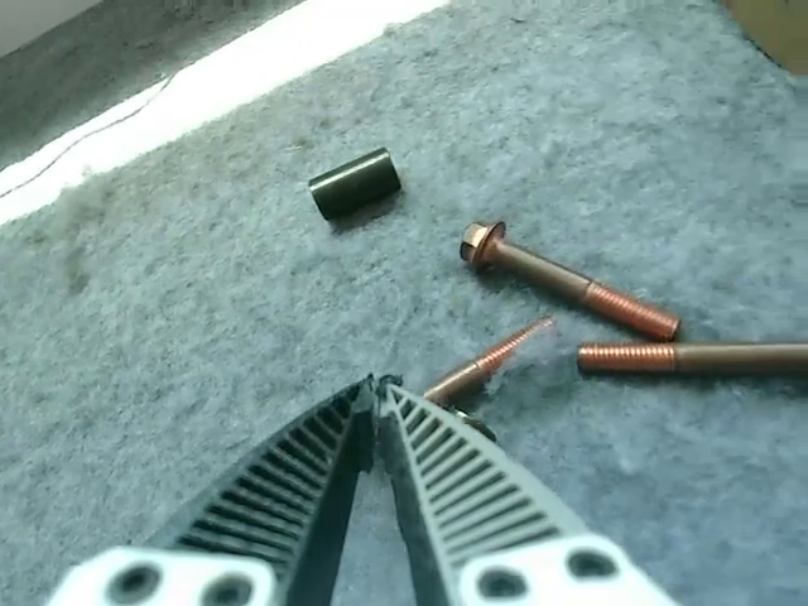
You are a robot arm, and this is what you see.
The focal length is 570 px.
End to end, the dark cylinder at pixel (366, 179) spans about 1.3 inches.
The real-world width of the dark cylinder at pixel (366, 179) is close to 0.7 inches.
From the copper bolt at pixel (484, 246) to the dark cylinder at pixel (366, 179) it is 2.3 inches.
